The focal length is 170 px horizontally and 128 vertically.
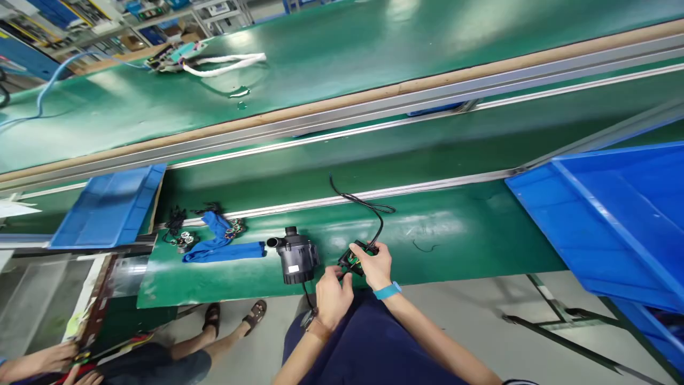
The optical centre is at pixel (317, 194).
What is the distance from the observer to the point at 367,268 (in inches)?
15.03

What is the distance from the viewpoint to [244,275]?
64.5 cm

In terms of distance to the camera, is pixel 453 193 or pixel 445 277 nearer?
pixel 445 277

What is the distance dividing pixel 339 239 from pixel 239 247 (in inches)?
16.23

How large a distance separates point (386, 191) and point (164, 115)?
0.663m

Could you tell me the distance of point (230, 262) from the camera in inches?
26.08

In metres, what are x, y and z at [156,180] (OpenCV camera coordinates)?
(-0.816, -0.093, 0.849)

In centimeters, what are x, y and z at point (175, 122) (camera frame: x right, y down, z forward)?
(-22.5, -15.0, 26.4)

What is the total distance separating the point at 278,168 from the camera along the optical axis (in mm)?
790

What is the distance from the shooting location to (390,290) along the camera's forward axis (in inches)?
14.07

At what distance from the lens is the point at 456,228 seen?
578 mm

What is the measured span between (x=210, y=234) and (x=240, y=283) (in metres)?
0.296

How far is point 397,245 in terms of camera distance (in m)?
0.589

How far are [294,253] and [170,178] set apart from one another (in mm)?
914

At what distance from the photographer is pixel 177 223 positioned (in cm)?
80.3

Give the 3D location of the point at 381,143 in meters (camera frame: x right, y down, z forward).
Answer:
(0.298, -0.316, 0.783)

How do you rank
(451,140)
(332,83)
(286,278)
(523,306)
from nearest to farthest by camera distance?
(332,83)
(286,278)
(451,140)
(523,306)

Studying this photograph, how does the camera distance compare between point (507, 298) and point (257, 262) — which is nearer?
point (257, 262)

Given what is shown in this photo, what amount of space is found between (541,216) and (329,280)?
733 millimetres

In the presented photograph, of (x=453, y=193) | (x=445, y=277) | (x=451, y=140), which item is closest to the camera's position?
(x=445, y=277)

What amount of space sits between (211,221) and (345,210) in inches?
23.67

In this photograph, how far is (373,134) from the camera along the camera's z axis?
80.7 cm

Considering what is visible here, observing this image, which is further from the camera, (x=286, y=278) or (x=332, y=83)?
(x=286, y=278)
